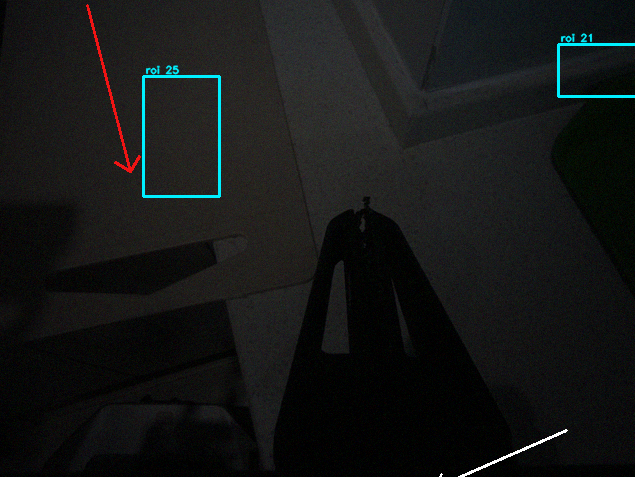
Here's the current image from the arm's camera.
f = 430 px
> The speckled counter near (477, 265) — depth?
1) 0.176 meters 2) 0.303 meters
2
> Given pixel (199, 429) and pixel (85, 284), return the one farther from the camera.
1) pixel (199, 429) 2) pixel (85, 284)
1
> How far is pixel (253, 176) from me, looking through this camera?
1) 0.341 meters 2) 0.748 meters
1
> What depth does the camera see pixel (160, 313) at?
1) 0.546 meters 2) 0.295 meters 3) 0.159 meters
2
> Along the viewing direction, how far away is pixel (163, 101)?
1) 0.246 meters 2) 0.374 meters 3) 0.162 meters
2
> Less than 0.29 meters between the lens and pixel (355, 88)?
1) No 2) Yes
1
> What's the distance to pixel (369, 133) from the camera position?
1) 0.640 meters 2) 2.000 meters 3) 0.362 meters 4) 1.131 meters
3
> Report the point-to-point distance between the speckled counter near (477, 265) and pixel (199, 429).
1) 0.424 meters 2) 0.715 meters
2
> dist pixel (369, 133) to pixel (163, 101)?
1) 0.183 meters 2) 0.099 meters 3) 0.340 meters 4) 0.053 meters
1
